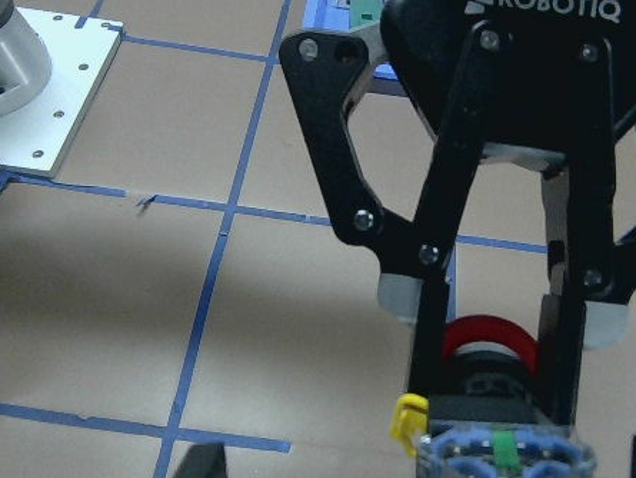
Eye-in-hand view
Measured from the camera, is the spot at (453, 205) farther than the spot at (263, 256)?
nope
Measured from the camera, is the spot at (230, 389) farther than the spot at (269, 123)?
nope
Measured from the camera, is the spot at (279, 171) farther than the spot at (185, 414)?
yep
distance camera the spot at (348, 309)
roughly 0.655 m
